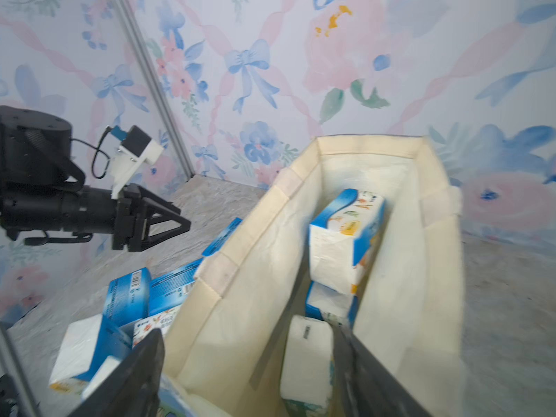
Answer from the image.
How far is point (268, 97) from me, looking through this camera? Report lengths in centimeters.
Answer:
Point (268, 97) sits about 64.0 cm away.
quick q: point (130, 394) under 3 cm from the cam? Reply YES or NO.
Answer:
NO.
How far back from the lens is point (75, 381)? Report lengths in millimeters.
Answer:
That's 310 mm.
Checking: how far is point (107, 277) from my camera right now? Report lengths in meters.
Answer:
I'd say 0.610 m.
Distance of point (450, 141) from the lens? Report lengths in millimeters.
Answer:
That's 505 mm.
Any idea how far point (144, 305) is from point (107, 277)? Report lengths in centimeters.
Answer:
The distance is about 25.1 cm.
